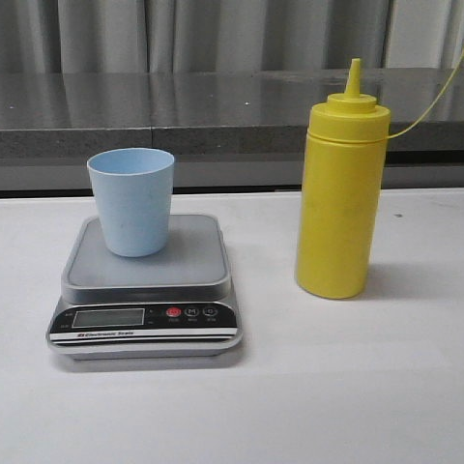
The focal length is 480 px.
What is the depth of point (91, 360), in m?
0.355
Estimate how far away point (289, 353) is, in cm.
36.2
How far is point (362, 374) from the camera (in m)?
0.339
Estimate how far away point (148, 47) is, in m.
1.195
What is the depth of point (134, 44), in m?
1.173
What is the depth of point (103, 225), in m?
0.413
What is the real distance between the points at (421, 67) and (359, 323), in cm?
103.7
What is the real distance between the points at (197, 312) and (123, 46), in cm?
96.9
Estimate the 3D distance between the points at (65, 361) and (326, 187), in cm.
24.6
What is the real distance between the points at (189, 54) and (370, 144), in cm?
91.9
